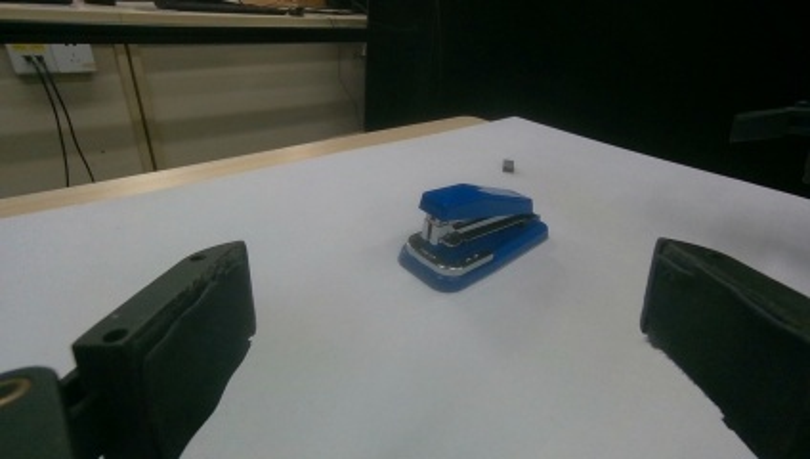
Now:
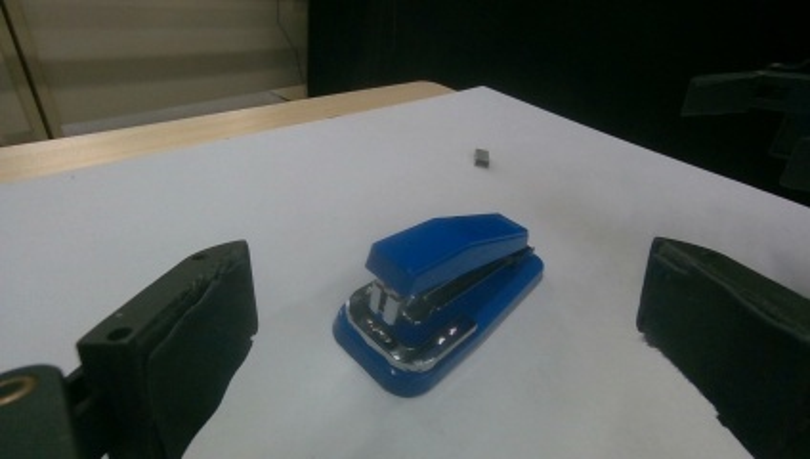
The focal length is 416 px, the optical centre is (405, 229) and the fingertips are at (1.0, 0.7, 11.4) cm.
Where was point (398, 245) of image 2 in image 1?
[438, 193]
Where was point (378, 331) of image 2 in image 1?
[427, 253]
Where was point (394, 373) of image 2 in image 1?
[437, 277]
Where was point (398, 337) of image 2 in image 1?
[440, 256]
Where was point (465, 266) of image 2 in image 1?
[483, 211]
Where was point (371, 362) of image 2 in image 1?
[422, 273]
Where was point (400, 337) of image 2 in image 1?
[441, 256]
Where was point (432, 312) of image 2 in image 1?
[462, 241]
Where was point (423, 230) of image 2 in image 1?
[453, 188]
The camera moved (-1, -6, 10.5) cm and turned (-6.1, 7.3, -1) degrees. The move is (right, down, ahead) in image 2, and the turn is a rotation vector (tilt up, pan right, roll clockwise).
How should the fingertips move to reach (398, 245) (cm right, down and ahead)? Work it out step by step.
In image 1: (438, 193)
Lens distortion: small
Corrected for the turn = (438, 193) rotated by (6.1, -7.3, 1) degrees = (386, 148)
Parallax in y = 148 - 245 = -97 px
Pixels from centre = 148 - 229 = -81 px
Depth = (focal length · move down - pixels from centre · move ahead) / parallax = (416 · (-6) - (-81) · 10.5) / (-97) = (-2496 - (-850.5)) / (-97) = -1645.5 / (-97) = 17.0 cm
Right of the camera = (x - centre x) · depth / focal length = (398 - 405) · 17.0 / 416 = -0.3 cm
Down from the camera = (y - centre y) · depth / focal length = (245 - 229) · 17.0 / 416 = 0.7 cm
Offset = (right, down, depth) - fingertips = (-0.3, 0.7, 17.0) - (1.0, 0.7, 11.4) = (-1.3, 0.0, 5.6) cm
If I closed now, would that point be between the fingertips? no
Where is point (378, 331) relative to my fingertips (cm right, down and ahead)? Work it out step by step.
In image 1: (427, 253)
Lens distortion: small
Corrected for the turn = (427, 253) rotated by (6.1, -7.3, 1) degrees = (374, 209)
Parallax in y = 209 - 331 = -122 px
Pixels from centre = 209 - 229 = -20 px
Depth = (focal length · move down - pixels from centre · move ahead) / parallax = (416 · (-6) - (-20) · 10.5) / (-122) = (-2496 - (-210)) / (-122) = -2286 / (-122) = 18.7 cm
Right of the camera = (x - centre x) · depth / focal length = (378 - 405) · 18.7 / 416 = -1.2 cm
Down from the camera = (y - centre y) · depth / focal length = (331 - 229) · 18.7 / 416 = 4.6 cm
Offset = (right, down, depth) - fingertips = (-1.2, 4.6, 18.7) - (1.0, 0.7, 11.4) = (-2.2, 3.9, 7.3) cm
If I closed now, would that point be between the fingertips? no
